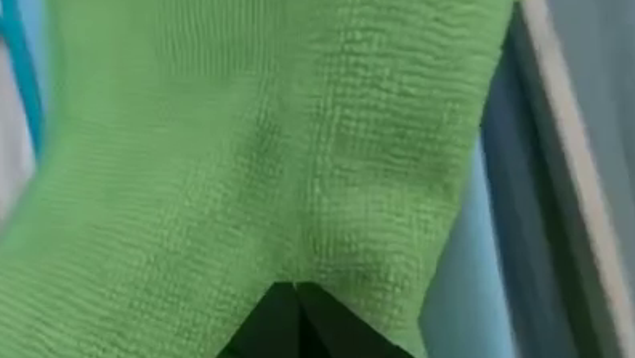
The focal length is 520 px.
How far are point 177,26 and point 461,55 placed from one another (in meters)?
0.072

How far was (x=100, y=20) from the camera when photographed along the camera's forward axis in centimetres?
14.3

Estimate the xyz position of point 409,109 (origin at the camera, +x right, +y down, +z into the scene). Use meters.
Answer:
(0.019, -0.014, 0.113)

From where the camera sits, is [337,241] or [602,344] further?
[602,344]

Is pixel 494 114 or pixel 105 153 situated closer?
pixel 105 153

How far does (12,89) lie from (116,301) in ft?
0.325

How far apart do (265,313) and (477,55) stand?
0.069 metres

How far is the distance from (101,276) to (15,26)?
0.101m

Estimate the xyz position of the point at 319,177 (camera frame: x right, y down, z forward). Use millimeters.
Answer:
(0, 0, 115)

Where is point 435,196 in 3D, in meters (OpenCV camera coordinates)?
(0.025, 0.004, 0.118)

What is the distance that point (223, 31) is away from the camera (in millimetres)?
133

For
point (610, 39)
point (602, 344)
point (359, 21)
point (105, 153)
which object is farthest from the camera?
point (610, 39)

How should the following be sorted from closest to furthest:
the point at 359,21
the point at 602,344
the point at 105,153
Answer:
the point at 359,21
the point at 105,153
the point at 602,344

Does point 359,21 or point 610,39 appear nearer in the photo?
point 359,21

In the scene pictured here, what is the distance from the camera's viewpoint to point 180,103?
0.134 m

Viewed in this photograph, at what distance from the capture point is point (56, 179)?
5.25 inches

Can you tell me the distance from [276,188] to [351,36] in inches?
1.48

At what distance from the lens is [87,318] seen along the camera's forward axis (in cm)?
11.4

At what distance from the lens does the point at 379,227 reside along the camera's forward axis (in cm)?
11.3

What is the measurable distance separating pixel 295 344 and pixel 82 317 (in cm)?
6.5

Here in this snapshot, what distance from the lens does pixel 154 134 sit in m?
0.133

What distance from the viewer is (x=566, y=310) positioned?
7.07 inches

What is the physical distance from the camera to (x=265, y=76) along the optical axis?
0.420ft
